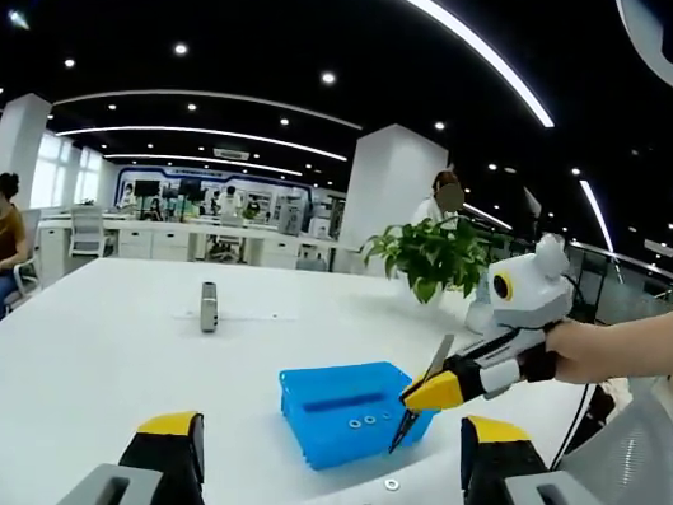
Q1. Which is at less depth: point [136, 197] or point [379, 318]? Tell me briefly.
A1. The nearer one is point [379, 318].

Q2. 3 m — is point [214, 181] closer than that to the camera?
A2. Nope

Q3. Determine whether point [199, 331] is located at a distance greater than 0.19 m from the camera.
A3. Yep

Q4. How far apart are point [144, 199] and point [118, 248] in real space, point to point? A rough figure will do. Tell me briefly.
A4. I'd say 2.7 m.

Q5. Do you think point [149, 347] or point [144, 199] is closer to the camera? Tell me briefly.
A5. Pretty sure it's point [149, 347].

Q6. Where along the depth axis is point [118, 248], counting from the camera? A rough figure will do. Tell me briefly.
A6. Its depth is about 1.9 m.

